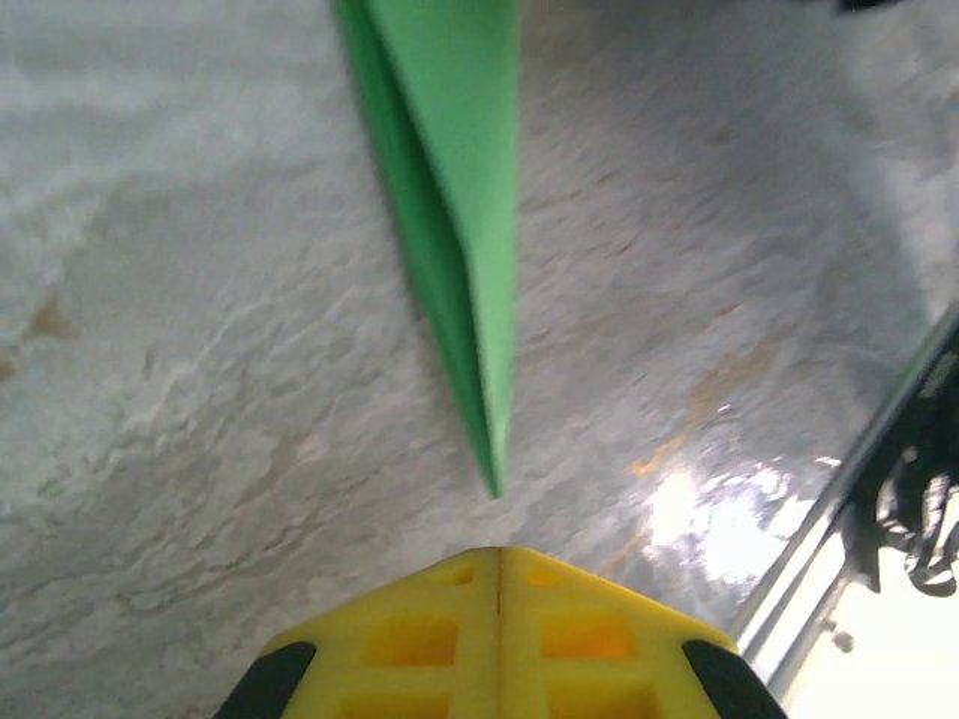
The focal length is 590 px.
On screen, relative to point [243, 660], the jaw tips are higher.
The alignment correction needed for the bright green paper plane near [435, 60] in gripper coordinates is 0.4 in to the left and 2.9 in up.
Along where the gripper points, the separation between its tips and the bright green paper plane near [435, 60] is 1.5 in.
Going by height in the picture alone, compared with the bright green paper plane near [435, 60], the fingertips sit lower.
